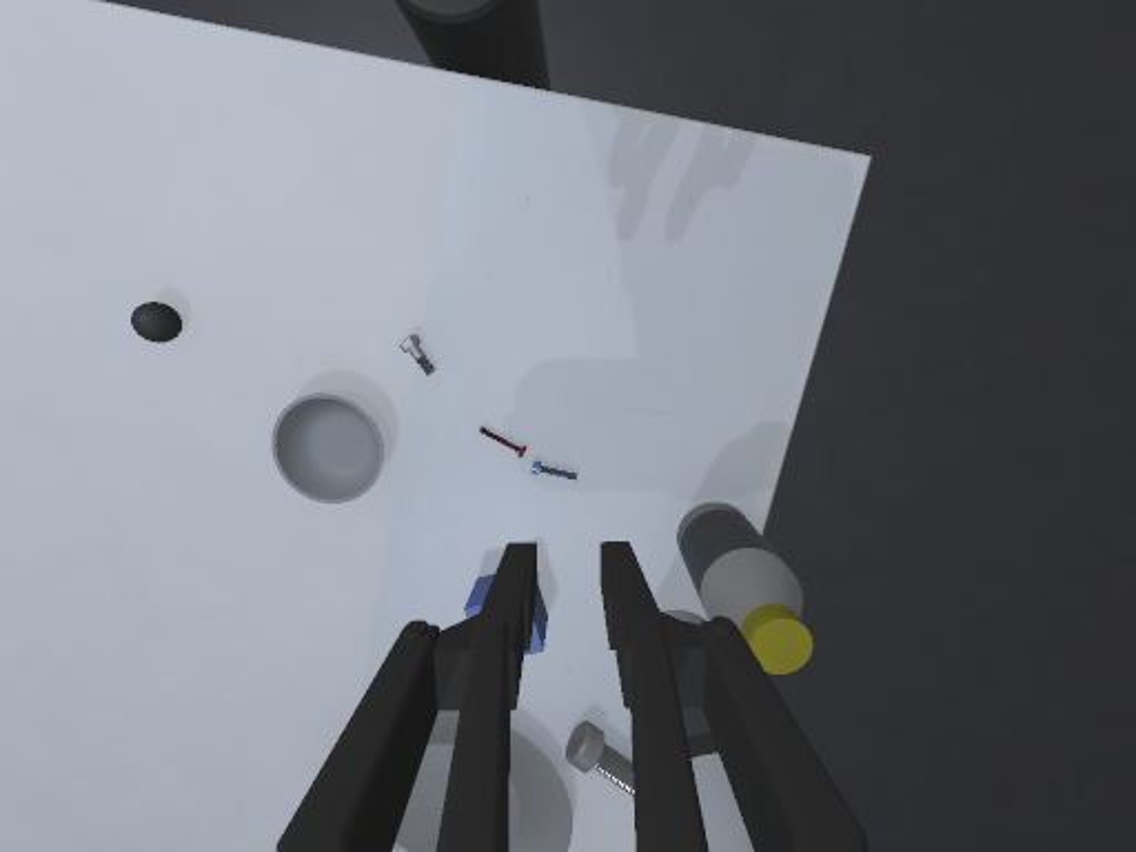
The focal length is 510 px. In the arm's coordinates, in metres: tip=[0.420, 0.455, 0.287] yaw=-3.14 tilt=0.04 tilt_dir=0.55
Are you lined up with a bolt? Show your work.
Bolt: at (553, 471)
Spot straight below the gripper: (577, 426)
Error right in the picture ~ -0.017 m
Error up in the picture ~ -0.031 m
Picture right, in the arm's axes = (cos(yaw), sin(yaw)) = (cos(-3.14), sin(-3.14)) = (-1.000, -0.002)
Picture up, in the arm's axes = (-sin(yaw), cos(yaw)) = (0.002, -1.000)
Move = error right * picture right + error up * picture up = -0.017 * (-1.000, -0.002) + (-0.031) * (0.002, -1.000) = (0.017, 0.031) m
New position = tip + move = (0.420, 0.455) + (0.017, 0.031) = (0.437, 0.486) m
Distance to move = sqrt(0.017**2 + 0.031**2) = 0.035 m
Lined up (within 0.02 m)? 0.035 >= 0.02, so no
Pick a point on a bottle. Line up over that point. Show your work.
Bottle: at (746, 584)
Spot straight below the gripper: (577, 426)
Error right in the picture ~ 0.090 m
Error up in the picture ~ -0.065 m
Picture right, in the arm's axes = (cos(yaw), sin(yaw)) = (cos(-3.14), sin(-3.14)) = (-1.000, -0.002)
Picture up, in the arm's axes = (-sin(yaw), cos(yaw)) = (0.002, -1.000)
Move = error right * picture right + error up * picture up = 0.090 * (-1.000, -0.002) + (-0.065) * (0.002, -1.000) = (-0.090, 0.065) m
New position = tip + move = (0.420, 0.455) + (-0.090, 0.065) = (0.330, 0.520) m
Distance to move = sqrt((-0.090)**2 + 0.065**2) = 0.111 m
Already lined up (within 0.02 m)? 0.111 >= 0.02, so no
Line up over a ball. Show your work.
Ball: at (156, 322)
Spot straight below the gripper: (577, 426)
Error right in the picture ~ -0.273 m
Error up in the picture ~ 0.073 m
Picture right, in the arm's axes = (cos(yaw), sin(yaw)) = (cos(-3.14), sin(-3.14)) = (-1.000, -0.002)
Picture up, in the arm's axes = (-sin(yaw), cos(yaw)) = (0.002, -1.000)
Move = error right * picture right + error up * picture up = -0.273 * (-1.000, -0.002) + 0.073 * (0.002, -1.000) = (0.273, -0.072) m
New position = tip + move = (0.420, 0.455) + (0.273, -0.072) = (0.693, 0.383) m
Distance to move = sqrt(0.273**2 + (-0.072)**2) = 0.282 m
Already lined up (within 0.02 m)? 0.282 >= 0.02, so no
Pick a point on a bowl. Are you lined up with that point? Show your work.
Bowl: at (327, 449)
Spot straight below the gripper: (577, 426)
Error right in the picture ~ -0.179 m
Error up in the picture ~ -0.016 m
Picture right, in the arm's axes = (cos(yaw), sin(yaw)) = (cos(-3.14), sin(-3.14)) = (-1.000, -0.002)
Picture up, in the arm's axes = (-sin(yaw), cos(yaw)) = (0.002, -1.000)
Move = error right * picture right + error up * picture up = -0.179 * (-1.000, -0.002) + (-0.016) * (0.002, -1.000) = (0.179, 0.016) m
New position = tip + move = (0.420, 0.455) + (0.179, 0.016) = (0.599, 0.471) m
Distance to move = sqrt(0.179**2 + 0.016**2) = 0.180 m
Lined up (within 0.02 m)? 0.180 >= 0.02, so no
